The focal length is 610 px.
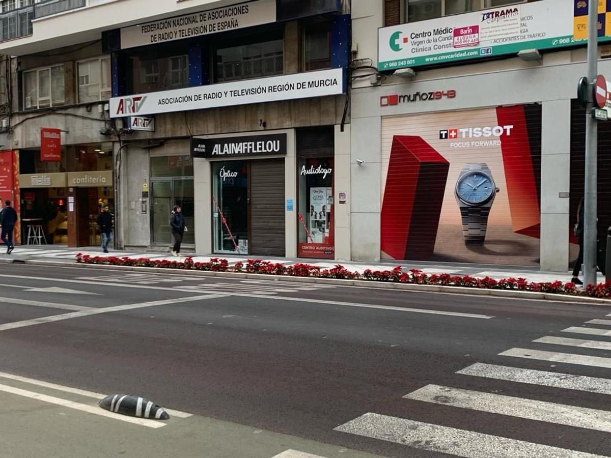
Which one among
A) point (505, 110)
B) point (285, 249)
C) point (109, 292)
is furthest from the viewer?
point (285, 249)

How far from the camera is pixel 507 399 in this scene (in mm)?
5375

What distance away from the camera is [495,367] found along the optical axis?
646 cm

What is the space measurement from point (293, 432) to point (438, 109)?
14476 millimetres

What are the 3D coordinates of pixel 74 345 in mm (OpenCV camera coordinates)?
(-2944, 1486, 7703)

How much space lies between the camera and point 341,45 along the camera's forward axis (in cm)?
1914

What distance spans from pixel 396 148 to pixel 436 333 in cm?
1101

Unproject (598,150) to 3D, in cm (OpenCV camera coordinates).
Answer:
(746, -199, 1541)

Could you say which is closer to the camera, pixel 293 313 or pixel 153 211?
pixel 293 313

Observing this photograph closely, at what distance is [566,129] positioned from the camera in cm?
1580

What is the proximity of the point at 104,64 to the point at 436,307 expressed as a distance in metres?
19.9

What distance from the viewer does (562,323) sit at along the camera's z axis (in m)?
9.08

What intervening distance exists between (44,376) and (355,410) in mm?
3363

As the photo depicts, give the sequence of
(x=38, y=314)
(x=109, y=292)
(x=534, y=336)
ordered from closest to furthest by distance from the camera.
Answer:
(x=534, y=336)
(x=38, y=314)
(x=109, y=292)

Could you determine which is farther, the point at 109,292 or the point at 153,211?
the point at 153,211

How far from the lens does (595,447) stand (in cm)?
427

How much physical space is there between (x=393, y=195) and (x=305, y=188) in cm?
343

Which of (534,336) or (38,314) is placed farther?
(38,314)

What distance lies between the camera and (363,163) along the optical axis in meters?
19.0

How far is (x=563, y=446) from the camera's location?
431 centimetres

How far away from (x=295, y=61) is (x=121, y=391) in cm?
1625

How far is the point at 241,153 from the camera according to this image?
70.1 ft

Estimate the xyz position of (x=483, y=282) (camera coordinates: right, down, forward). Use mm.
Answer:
(3825, 1144, 13016)
